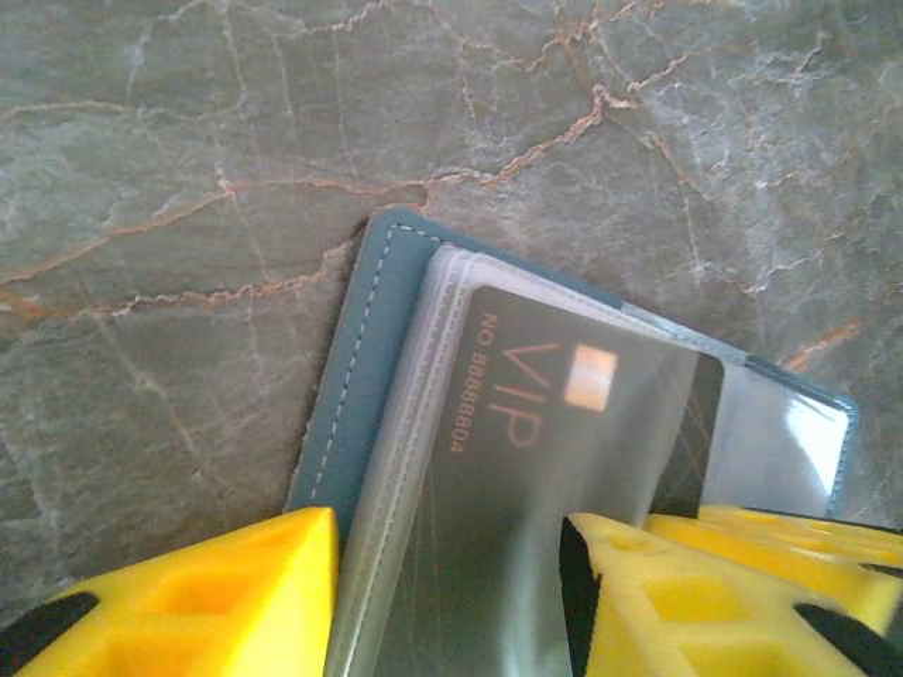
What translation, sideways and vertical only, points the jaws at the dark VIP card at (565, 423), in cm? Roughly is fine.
Right: 2 centimeters; up: 1 centimeter
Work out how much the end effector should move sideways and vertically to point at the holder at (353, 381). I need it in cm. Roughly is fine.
Left: 2 centimeters; up: 2 centimeters
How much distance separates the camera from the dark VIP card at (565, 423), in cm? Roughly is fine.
Roughly 11 centimeters
